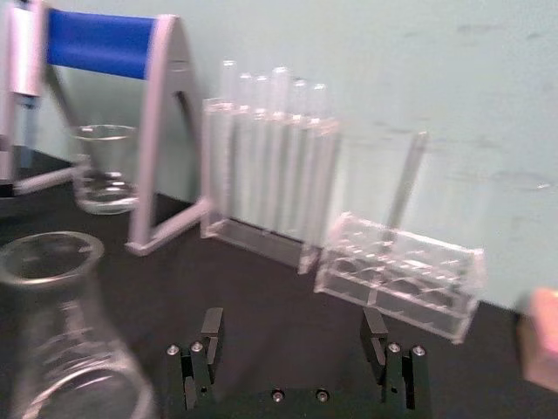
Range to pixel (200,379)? approximately 12.6 cm
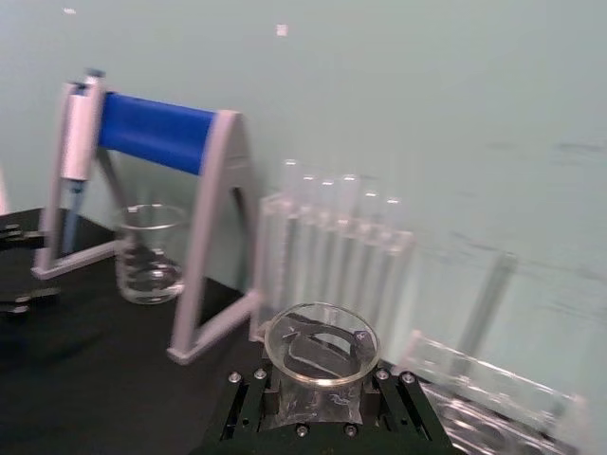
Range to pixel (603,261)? approximately 31.4 cm
